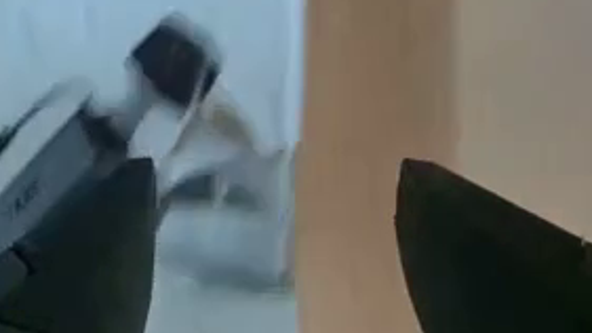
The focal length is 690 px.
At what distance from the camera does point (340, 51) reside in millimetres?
129

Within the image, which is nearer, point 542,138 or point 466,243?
point 466,243

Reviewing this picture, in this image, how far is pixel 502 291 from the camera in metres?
0.079

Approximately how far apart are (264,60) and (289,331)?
0.055 m

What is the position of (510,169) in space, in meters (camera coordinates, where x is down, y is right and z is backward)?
(0.000, 0.041, -0.138)

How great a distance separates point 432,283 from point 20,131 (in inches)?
2.97

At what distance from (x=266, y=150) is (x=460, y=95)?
3.8cm

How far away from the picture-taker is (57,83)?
12.0 cm

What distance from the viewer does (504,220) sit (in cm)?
8.6

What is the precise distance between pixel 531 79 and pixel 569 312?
0.246 feet

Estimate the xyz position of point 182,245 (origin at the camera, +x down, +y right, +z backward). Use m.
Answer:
(0.015, -0.022, -0.134)

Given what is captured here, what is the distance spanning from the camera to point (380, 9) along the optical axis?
127 mm

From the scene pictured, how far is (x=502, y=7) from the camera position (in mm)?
129

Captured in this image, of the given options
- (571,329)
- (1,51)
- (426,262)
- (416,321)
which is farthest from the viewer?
(416,321)

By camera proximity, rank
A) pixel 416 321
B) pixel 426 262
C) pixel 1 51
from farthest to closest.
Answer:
pixel 416 321 → pixel 1 51 → pixel 426 262

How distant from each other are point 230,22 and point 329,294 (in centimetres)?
5.7

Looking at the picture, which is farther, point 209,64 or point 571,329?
point 209,64

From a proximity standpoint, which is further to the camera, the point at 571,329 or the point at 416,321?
the point at 416,321

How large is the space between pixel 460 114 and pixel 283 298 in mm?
50

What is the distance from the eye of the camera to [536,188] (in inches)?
5.49

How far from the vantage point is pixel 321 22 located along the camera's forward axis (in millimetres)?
127

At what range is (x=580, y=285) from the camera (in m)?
0.071

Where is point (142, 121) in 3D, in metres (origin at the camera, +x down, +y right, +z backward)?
(-0.008, -0.028, -0.123)
